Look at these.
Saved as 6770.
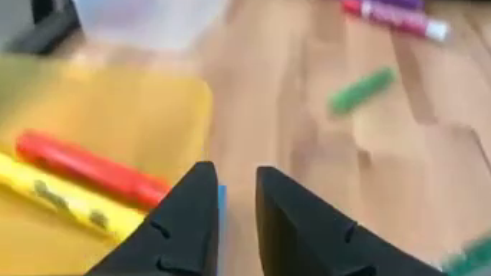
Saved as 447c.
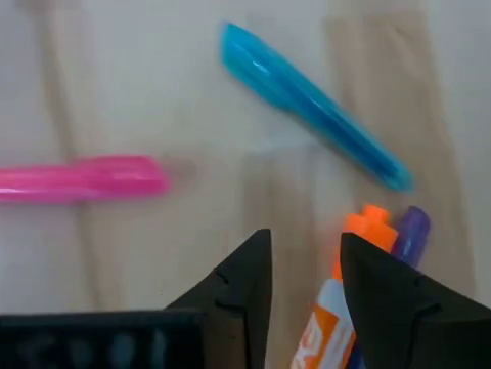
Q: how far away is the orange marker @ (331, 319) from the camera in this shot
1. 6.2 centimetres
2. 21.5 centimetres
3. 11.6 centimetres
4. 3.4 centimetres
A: 3
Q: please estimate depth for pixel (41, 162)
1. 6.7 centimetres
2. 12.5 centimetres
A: 2
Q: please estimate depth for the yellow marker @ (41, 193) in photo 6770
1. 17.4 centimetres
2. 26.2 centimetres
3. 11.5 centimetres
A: 2
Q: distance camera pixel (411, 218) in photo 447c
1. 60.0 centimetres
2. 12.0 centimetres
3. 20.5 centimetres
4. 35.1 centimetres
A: 2
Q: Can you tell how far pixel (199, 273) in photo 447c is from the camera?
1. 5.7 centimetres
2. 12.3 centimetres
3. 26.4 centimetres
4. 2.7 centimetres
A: 2
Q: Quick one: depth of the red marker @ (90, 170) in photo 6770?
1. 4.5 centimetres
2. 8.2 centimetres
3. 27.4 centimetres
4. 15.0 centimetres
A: 3
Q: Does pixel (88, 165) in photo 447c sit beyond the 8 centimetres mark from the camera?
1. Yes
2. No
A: 1
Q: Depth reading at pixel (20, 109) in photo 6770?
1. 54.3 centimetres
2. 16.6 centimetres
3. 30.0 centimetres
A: 3
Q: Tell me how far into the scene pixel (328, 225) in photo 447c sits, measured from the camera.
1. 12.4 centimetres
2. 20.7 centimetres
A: 1
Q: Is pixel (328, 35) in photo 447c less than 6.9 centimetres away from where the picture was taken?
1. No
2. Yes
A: 1
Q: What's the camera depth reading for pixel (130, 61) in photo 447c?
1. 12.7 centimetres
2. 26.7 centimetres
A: 1
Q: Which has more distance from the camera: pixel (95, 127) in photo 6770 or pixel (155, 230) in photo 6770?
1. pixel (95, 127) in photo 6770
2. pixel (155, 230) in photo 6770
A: 1
